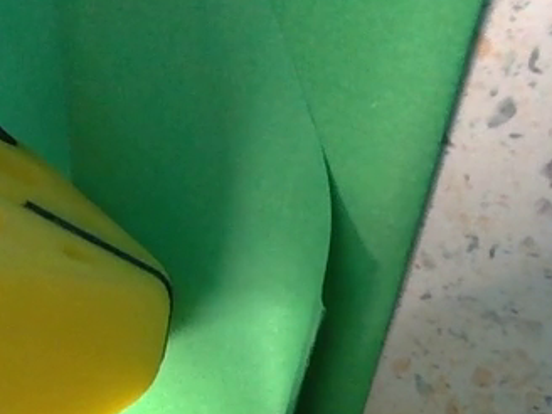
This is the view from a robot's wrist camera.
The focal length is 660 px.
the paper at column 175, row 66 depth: 91 millimetres
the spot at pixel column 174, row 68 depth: 92 millimetres
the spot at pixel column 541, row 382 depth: 72 millimetres
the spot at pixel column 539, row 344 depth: 71 millimetres
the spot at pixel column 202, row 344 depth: 95 millimetres
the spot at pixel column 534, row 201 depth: 70 millimetres
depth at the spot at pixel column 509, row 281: 72 millimetres
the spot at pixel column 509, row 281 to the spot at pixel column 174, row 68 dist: 52 millimetres
